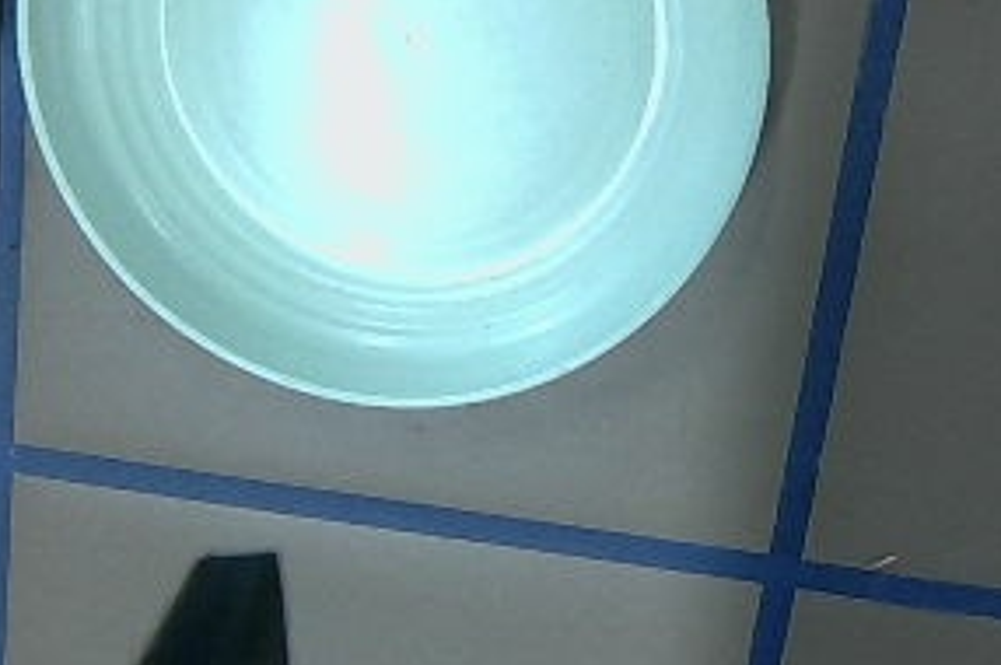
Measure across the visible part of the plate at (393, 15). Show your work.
Physical span ≈ 19.6 cm
Opposite edges: (19, 31), (768, 31)
Span in pixels = 768 - 19 = 749 px
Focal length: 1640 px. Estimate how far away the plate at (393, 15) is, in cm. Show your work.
Depth = focal length * physical span / span in pixels = 1640 * 19.6 / 749 = 42.9 cm
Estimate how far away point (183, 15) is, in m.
0.444
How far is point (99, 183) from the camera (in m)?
0.443
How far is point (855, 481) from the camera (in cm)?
48.4
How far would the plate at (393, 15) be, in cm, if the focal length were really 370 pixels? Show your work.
Depth = focal length * physical span / span in pixels = 370 * 19.6 / 749 = 9.7 cm
